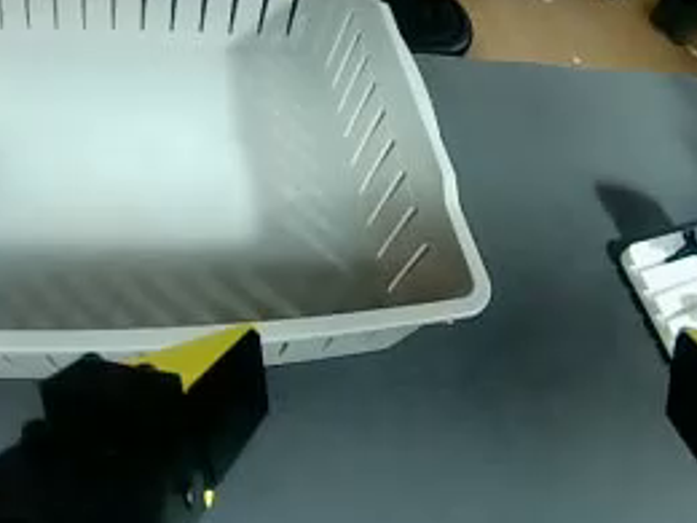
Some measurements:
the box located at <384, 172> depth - 11.4 inches
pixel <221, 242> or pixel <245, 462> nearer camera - pixel <245, 462>
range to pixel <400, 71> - 10.7 inches
